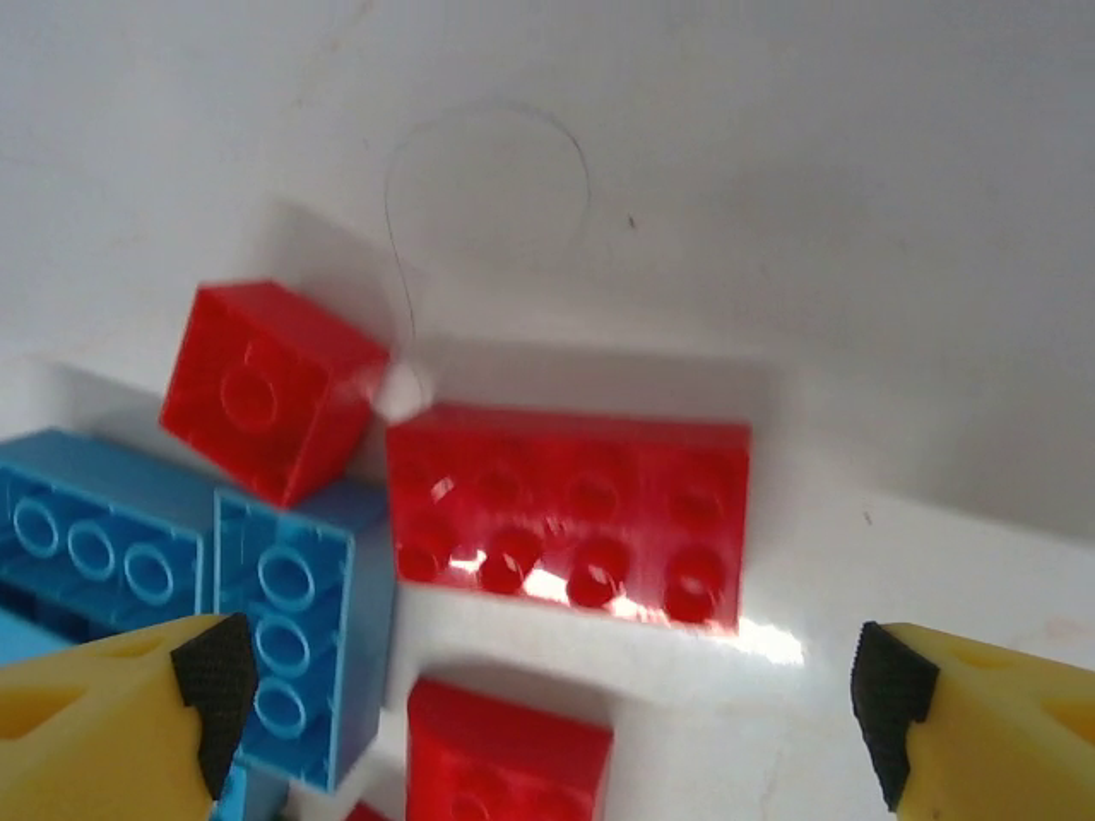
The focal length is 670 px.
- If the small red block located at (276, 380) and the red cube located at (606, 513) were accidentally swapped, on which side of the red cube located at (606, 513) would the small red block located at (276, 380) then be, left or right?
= right
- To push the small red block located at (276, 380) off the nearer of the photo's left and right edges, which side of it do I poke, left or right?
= right
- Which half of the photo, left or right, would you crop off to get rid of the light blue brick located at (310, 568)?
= left
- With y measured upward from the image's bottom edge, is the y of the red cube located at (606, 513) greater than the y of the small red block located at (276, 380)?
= no
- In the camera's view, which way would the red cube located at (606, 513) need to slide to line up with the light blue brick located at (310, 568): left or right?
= left
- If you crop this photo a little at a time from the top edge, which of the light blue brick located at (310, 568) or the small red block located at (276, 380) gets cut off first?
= the small red block
